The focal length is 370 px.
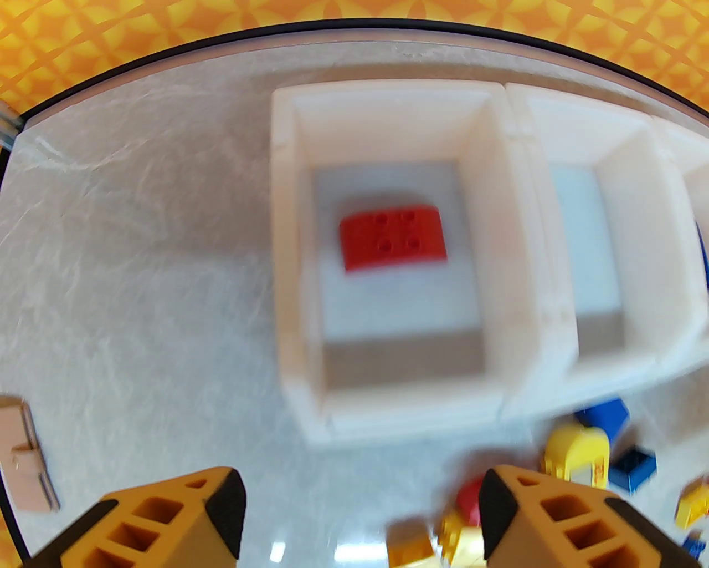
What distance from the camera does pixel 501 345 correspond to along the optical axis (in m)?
0.192

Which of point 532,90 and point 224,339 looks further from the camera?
point 224,339

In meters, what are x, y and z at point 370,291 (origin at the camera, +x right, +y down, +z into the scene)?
(0.011, -0.004, 0.227)

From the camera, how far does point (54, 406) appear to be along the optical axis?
8.78 inches

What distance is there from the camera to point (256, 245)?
233 millimetres

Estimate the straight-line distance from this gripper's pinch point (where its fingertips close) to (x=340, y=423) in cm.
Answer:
8.7

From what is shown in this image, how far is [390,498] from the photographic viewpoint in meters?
0.214

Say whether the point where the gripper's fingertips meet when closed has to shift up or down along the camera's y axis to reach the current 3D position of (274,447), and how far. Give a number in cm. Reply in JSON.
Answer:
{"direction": "down", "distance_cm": 4.9}

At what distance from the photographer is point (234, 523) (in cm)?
7.8

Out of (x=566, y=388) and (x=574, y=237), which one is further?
(x=574, y=237)

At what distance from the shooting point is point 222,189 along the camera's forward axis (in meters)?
0.239

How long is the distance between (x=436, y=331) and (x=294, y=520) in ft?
0.515

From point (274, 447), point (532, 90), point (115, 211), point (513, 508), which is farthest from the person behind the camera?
point (115, 211)

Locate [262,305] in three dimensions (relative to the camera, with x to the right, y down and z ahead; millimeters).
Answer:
(-56, 5, 229)

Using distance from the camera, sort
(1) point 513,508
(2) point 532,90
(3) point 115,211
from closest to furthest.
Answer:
(1) point 513,508
(2) point 532,90
(3) point 115,211

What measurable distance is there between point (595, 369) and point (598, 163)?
0.519 ft

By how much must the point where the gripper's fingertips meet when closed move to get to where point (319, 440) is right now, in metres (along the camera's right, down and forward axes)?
(-0.012, 0.029, 0.094)

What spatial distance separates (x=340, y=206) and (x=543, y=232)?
0.128 metres

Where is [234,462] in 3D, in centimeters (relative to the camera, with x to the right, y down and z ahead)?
(-7.8, 10.8, 21.8)

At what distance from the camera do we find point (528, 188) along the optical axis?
15.4 cm

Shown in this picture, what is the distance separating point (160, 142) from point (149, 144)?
0.011 m

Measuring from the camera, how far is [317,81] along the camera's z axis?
9.74 inches

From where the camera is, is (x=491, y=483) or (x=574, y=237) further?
(x=574, y=237)

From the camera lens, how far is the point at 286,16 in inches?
10.04

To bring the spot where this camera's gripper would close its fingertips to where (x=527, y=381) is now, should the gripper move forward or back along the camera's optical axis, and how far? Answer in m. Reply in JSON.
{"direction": "forward", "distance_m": 0.069}

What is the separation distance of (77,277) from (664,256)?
426 millimetres

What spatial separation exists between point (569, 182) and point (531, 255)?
0.133 metres
